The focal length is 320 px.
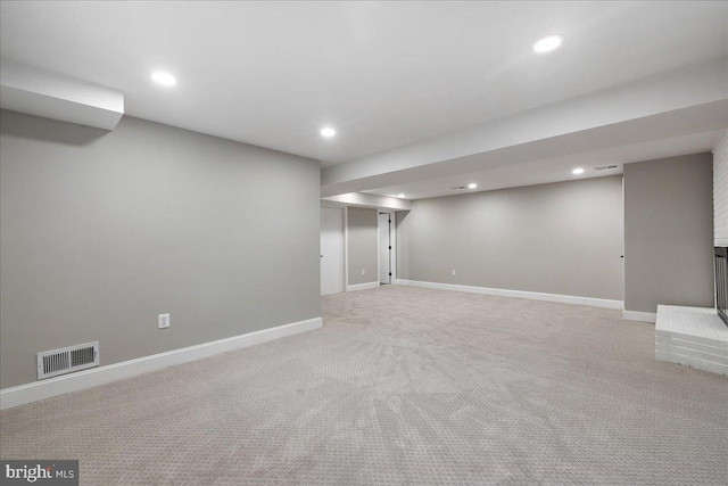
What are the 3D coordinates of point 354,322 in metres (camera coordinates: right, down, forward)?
(-0.15, 1.25, 4.98)

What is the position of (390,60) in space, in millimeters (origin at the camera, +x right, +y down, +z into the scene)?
(183, -1244, 2166)

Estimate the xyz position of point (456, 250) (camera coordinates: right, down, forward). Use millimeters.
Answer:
(2340, 201, 8000)

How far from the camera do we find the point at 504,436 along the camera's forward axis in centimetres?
205

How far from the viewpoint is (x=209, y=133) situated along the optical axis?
356 centimetres

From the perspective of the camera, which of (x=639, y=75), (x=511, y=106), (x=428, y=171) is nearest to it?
(x=639, y=75)

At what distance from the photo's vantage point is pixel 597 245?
5.93 m

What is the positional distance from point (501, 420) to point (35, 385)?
3632 mm

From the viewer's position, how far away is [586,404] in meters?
2.44

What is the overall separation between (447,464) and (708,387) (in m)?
2.62

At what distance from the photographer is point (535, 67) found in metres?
2.25

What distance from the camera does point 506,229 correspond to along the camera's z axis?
714cm

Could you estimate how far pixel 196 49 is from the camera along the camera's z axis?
2006 millimetres

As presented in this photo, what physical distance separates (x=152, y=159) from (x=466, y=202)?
6.55 m

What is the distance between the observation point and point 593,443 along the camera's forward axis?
77.6 inches

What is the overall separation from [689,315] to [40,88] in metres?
6.76

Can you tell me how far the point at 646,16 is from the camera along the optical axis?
1.74 metres

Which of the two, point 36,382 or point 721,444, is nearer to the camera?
point 721,444

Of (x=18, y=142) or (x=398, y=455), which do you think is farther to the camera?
(x=18, y=142)

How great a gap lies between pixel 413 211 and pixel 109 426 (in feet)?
25.5

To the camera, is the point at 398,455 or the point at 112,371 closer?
the point at 398,455

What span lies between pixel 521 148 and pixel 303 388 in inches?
122

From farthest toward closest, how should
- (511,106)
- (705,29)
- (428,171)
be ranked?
(428,171)
(511,106)
(705,29)
